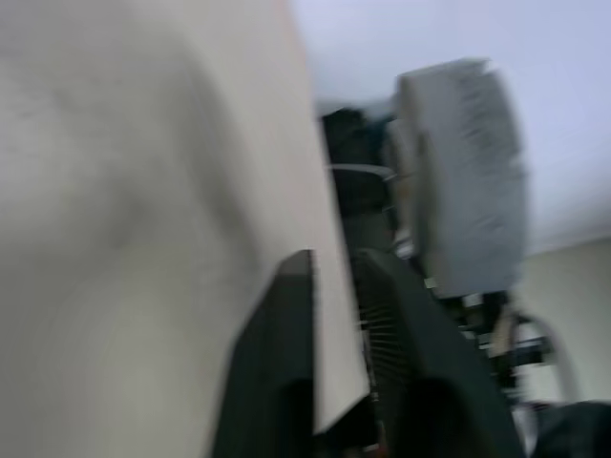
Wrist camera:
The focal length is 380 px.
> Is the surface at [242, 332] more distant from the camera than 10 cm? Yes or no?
no
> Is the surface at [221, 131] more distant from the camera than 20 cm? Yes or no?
no
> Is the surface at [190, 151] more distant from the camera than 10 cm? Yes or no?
yes
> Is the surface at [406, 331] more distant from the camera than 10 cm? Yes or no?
no
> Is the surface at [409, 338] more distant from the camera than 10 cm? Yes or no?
no
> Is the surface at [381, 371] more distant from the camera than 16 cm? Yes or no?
no
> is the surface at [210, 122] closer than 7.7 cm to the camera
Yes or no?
no
